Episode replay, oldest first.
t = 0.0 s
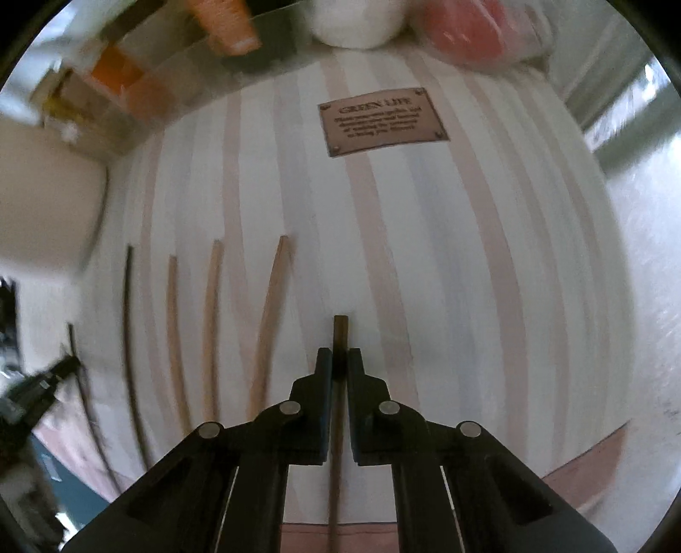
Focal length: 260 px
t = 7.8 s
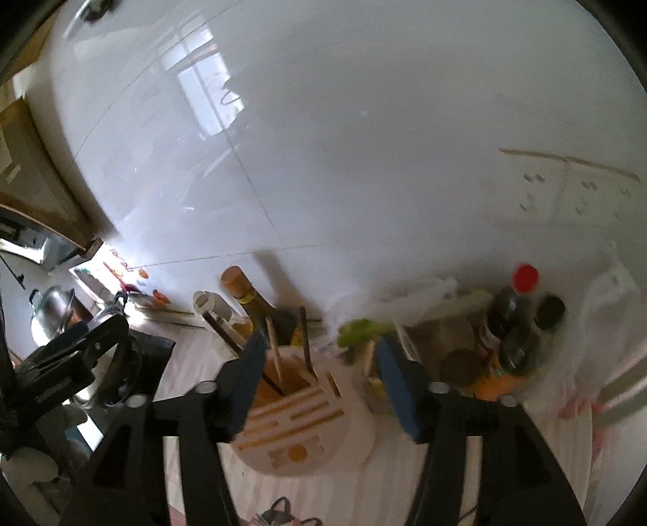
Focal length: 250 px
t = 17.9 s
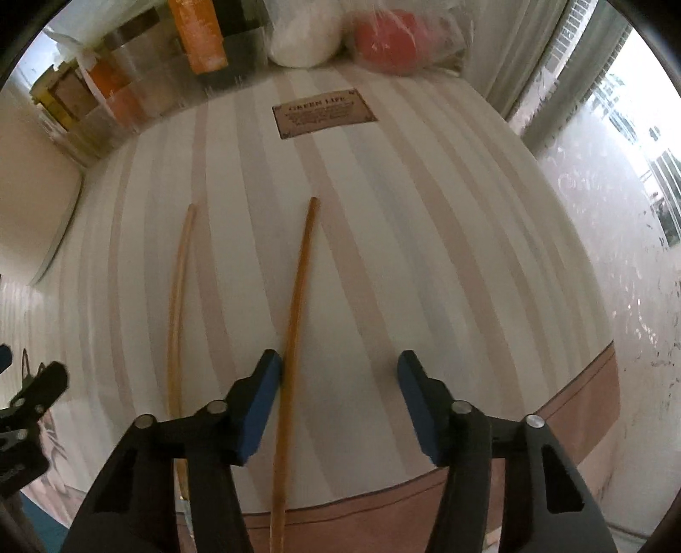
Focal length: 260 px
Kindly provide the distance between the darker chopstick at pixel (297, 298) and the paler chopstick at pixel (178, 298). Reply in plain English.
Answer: About 72 mm apart.
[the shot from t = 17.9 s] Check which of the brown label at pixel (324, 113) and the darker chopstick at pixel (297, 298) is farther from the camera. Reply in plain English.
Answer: The brown label is more distant.
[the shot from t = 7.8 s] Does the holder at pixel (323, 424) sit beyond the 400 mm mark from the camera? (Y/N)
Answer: N
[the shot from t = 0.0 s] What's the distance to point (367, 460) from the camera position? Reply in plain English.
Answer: Roughly 61 mm from the viewpoint.
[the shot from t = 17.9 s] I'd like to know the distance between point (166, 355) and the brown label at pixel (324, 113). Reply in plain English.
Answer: About 203 mm apart.
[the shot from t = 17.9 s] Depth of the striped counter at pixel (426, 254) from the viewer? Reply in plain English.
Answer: Approximately 141 mm.
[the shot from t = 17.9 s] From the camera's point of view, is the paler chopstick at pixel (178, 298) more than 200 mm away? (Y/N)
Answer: N
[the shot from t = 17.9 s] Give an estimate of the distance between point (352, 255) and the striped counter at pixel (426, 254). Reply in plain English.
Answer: Close to 41 mm.
